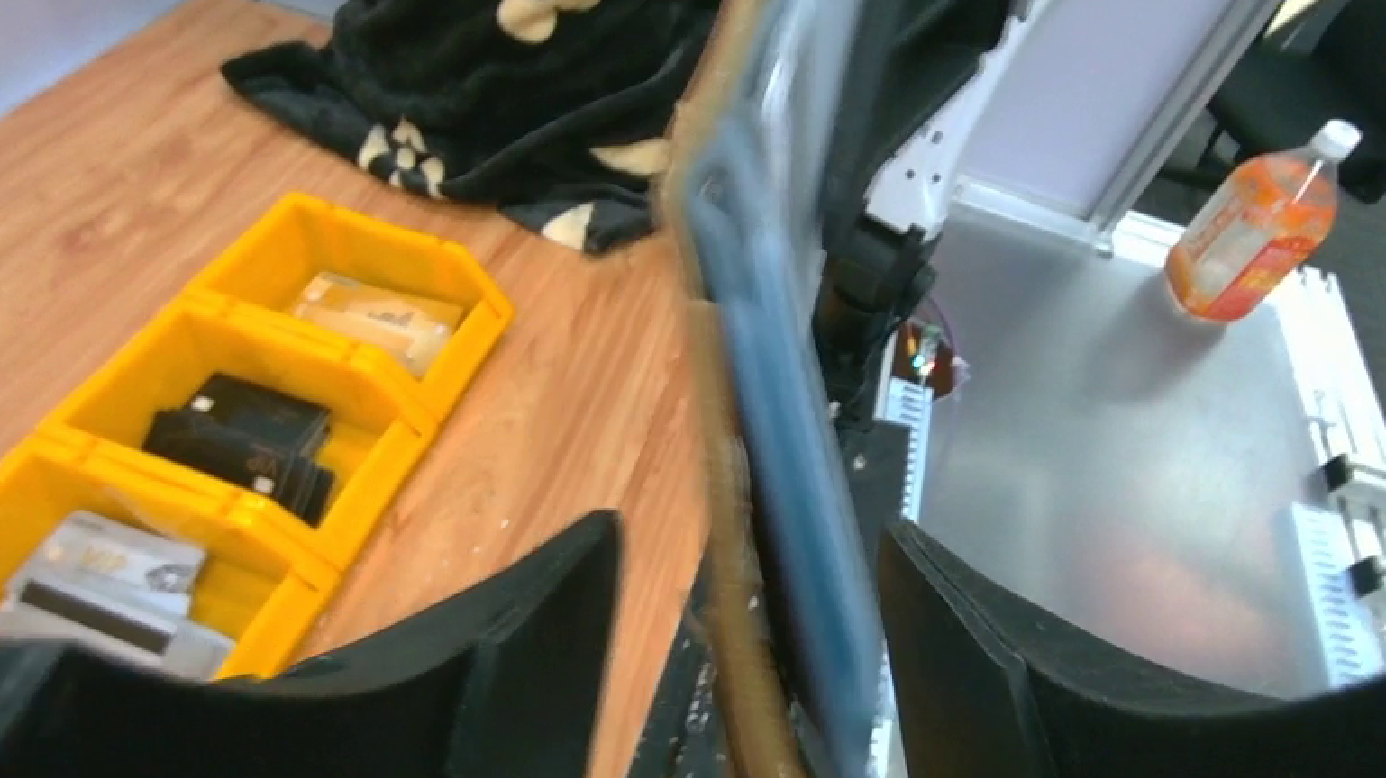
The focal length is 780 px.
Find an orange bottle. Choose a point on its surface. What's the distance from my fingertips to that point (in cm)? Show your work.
Where the fingertips would meet: pixel (736, 524), depth ≈ 14.9 cm
Orange bottle: pixel (1258, 229), depth ≈ 71.3 cm
Ahead = object depth − fingertip depth = 71.3 − 14.9 = 56.4 cm
Right of the fingertips ≈ 48.1 cm
Down from the fingertips ≈ -20.2 cm
Total distance = √(ahead² + right² + down²) = √(56.4² + 48.1² + (-20.2)²) = 76.8 cm
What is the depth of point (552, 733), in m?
0.110
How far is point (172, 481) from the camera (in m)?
0.434
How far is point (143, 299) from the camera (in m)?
0.590
